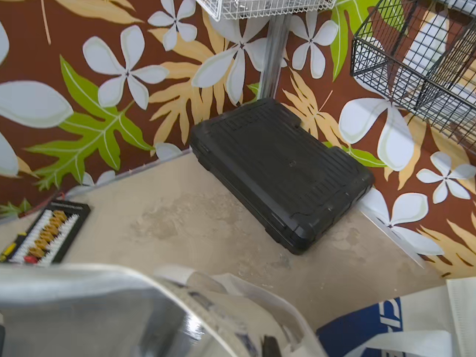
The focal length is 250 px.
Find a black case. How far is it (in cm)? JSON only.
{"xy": [298, 182], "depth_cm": 51.6}
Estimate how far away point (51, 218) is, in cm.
44.2
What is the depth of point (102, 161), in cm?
54.7
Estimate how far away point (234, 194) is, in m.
0.55
